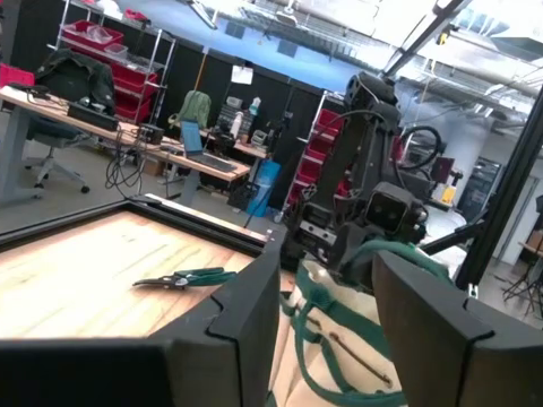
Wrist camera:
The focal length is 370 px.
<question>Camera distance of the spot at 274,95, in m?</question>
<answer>~4.504 metres</answer>
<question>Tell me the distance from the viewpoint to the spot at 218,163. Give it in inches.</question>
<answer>~93.0 inches</answer>
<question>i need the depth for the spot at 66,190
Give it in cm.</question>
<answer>~331.0 centimetres</answer>
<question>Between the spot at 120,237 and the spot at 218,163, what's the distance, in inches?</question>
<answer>~68.5 inches</answer>
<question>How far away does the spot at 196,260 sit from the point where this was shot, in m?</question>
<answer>~0.663 metres</answer>
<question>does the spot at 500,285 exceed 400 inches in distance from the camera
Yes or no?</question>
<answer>no</answer>
